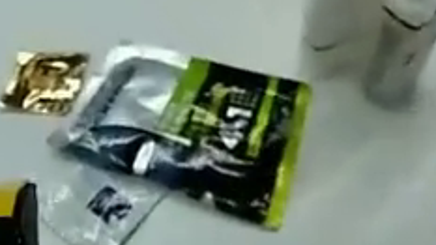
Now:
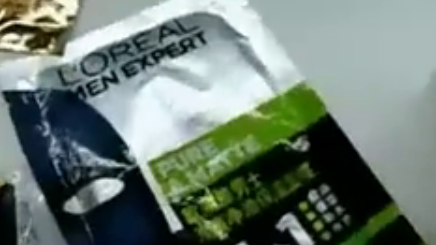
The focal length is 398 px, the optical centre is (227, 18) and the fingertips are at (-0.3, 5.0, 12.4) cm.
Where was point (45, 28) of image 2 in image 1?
[61, 99]
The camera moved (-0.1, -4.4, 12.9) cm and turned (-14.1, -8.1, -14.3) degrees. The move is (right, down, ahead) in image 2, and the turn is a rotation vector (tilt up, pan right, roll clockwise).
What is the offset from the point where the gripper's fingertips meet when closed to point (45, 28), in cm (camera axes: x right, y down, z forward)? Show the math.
In image 1: (61, 99)
Lens distortion: too large to triangulate
Estimated depth ≈ 16.6 cm
Right of the camera ≈ -8.2 cm
Down from the camera ≈ 0.5 cm
From the fingertips = (right, down, depth) − fingertips = (-8.2, 0.5, 16.6) − (-0.3, 5.0, 12.4) = (-7.9, -4.5, 4.2) cm
Is that point where the fingertips would close? no
